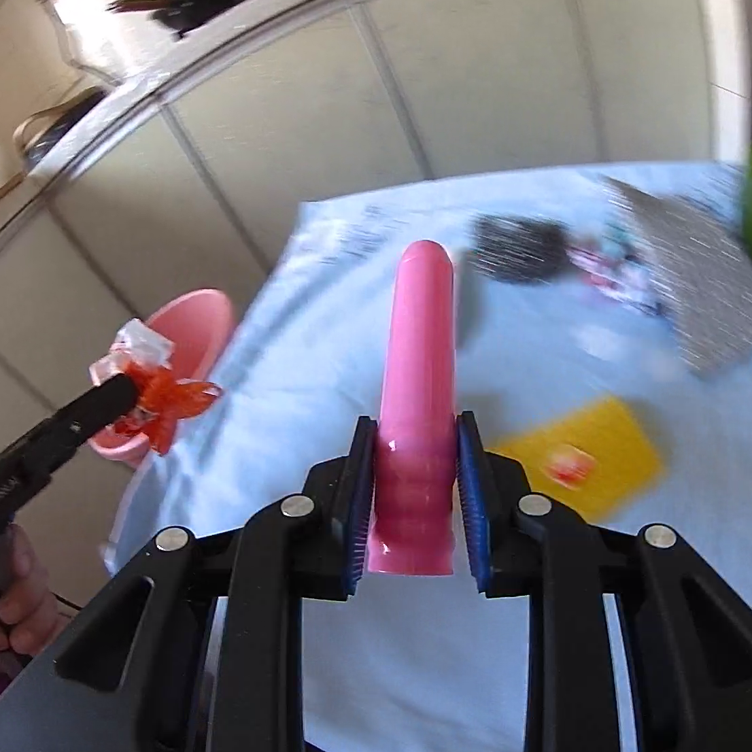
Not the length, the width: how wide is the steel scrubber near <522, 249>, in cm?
Side to side, the width of the steel scrubber near <522, 249> is about 6.5 cm.
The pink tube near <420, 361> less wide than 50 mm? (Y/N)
Y
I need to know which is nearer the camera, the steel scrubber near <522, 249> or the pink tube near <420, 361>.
Out of the steel scrubber near <522, 249> and the pink tube near <420, 361>, closest to the camera is the pink tube.
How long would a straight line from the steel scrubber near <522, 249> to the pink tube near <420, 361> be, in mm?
Straight-line distance, the steel scrubber near <522, 249> to the pink tube near <420, 361>: 165 mm.
